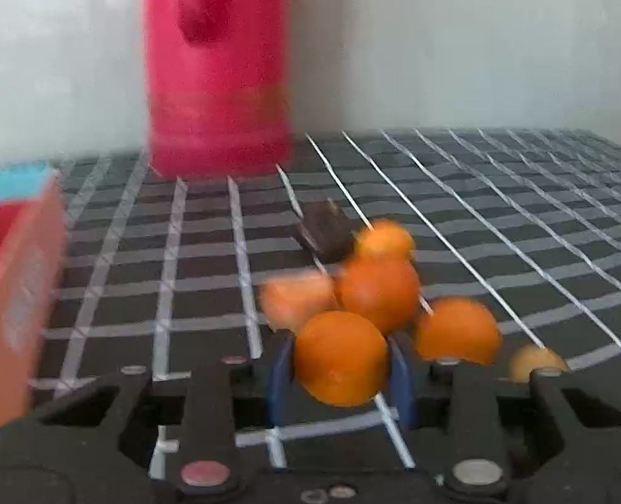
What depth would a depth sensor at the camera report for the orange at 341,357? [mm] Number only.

129

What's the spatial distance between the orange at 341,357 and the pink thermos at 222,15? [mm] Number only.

315

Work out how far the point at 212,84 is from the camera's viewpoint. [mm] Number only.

368

